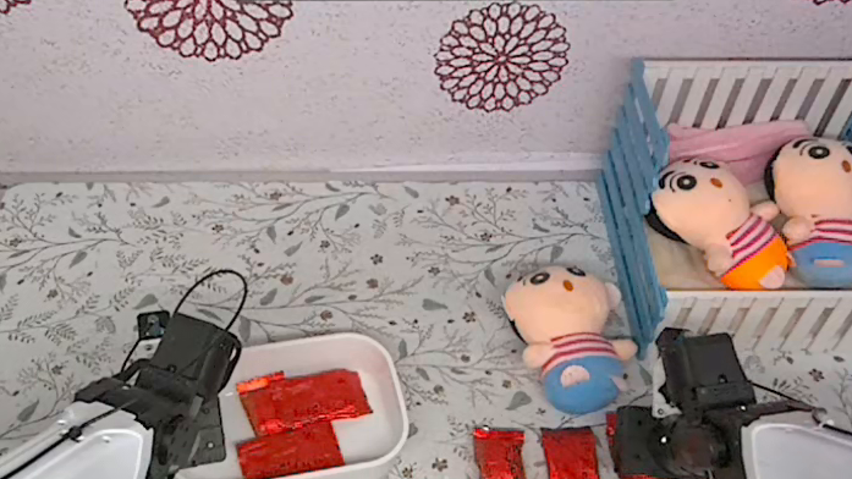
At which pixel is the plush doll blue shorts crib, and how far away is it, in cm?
(823, 187), 102.0 cm
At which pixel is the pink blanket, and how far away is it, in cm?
(746, 150), 111.7 cm
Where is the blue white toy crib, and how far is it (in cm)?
(754, 205), 105.3 cm
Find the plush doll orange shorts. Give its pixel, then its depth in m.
(707, 207), 1.030 m
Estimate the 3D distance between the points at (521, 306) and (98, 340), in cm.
49.5
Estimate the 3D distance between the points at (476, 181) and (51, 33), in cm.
57.9
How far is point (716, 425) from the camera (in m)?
0.718
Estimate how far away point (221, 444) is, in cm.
84.9
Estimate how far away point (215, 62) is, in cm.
115.2
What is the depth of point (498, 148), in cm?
127.0
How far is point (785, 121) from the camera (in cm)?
112.9
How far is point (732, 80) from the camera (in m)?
1.080
